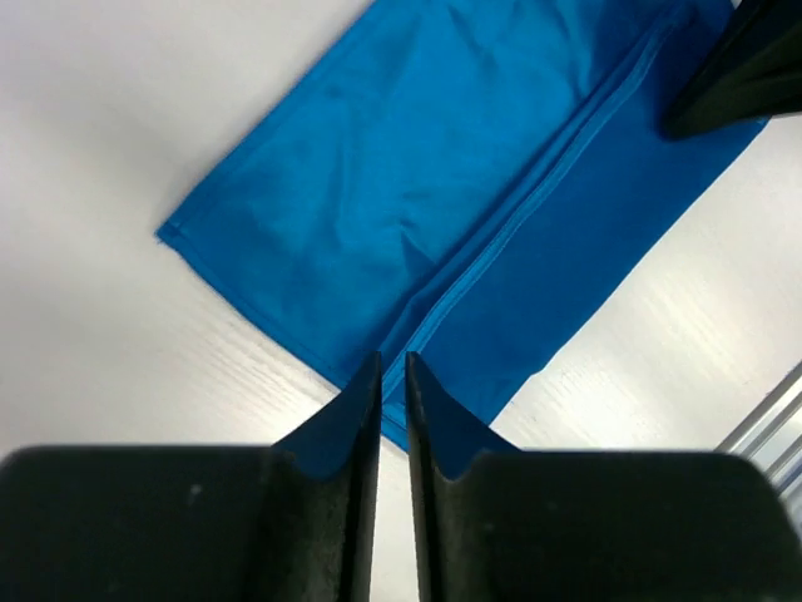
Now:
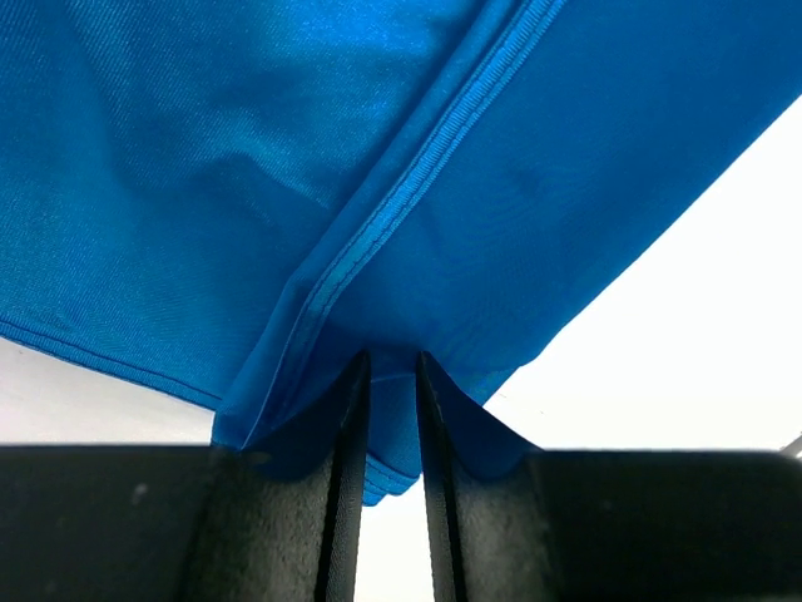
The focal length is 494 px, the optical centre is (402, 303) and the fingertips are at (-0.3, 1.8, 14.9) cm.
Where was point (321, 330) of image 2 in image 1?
[431, 336]
